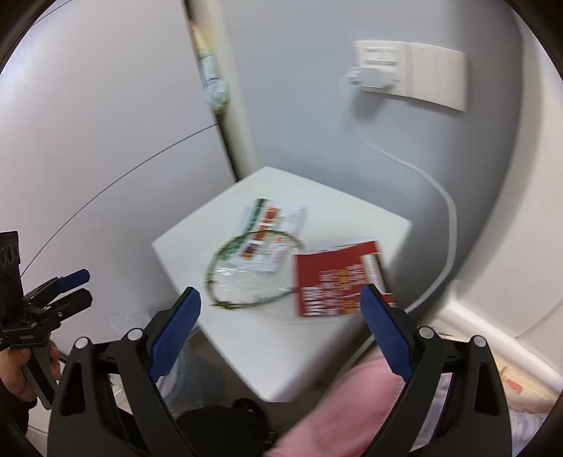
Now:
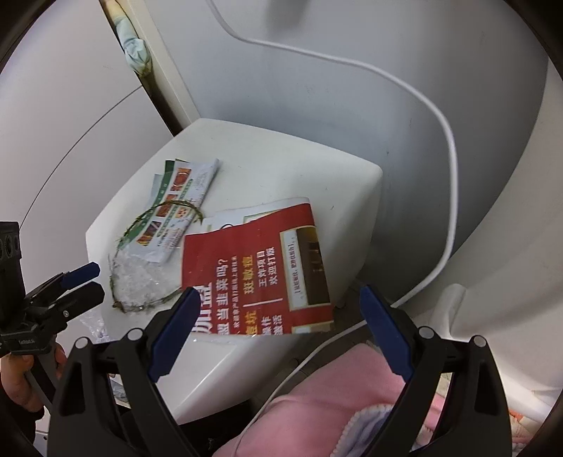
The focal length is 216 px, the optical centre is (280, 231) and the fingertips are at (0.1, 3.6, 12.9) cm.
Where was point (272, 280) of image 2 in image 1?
[361, 281]
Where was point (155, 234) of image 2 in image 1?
[257, 253]
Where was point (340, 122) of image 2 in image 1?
[386, 190]
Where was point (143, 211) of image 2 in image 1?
[237, 234]
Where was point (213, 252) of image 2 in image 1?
[317, 266]
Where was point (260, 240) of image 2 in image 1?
[350, 260]
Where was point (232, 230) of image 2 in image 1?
[330, 253]
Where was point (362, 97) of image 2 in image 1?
[402, 177]
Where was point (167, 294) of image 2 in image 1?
[278, 295]
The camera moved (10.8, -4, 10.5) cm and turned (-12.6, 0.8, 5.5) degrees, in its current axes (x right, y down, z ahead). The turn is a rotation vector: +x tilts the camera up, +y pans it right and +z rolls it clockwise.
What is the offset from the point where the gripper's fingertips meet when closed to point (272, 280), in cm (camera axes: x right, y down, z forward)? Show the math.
In image 1: (361, 281)
Lens distortion: too large to triangulate
Depth by eye ~ 15.7 cm
Right of the camera = (x - centre x) * depth / focal length = (272 - 280) * 15.7 / 216 = -0.6 cm
Down from the camera = (y - centre y) * depth / focal length = (280 - 231) * 15.7 / 216 = 3.6 cm
From the fingertips = (right, down, depth) - fingertips = (-0.6, 3.6, 15.7) - (0.1, 3.6, 12.9) = (-0.7, 0.0, 2.8) cm
Would closing now pinch that exact spot? no
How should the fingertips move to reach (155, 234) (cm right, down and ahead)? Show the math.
In image 1: (257, 253)
Lens distortion: too large to triangulate
Depth by eye ~ 22.6 cm
Right of the camera ~ -14.9 cm
Down from the camera ~ 0.3 cm
From the fingertips = (right, down, depth) - fingertips = (-14.9, 0.3, 22.6) - (0.1, 3.6, 12.9) = (-15.0, -3.3, 9.7) cm
Would closing now pinch that exact spot? no
